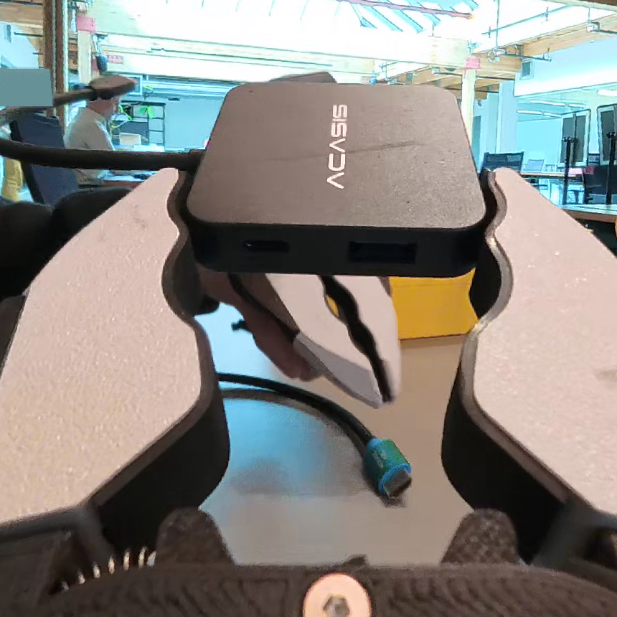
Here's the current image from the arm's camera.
Work out how far the surface at x=377, y=366 is from the camera's viewpoint. (in millimeters)
311 millimetres.

Work out how far the black switch at x=337, y=169 is from the surface at x=545, y=504. (in millimeters)
76 millimetres.

Along the camera's viewing axis, how much farther is the surface at x=161, y=234 than the surface at x=545, y=504? (in millimeters)
35 millimetres.

Distance, the surface at x=21, y=533 to the loose plug at x=385, y=465? (in millimeters)
254 millimetres.

Is it the case that the black switch at x=337, y=169 lies farther from the camera than the loose plug at x=385, y=465?
No.

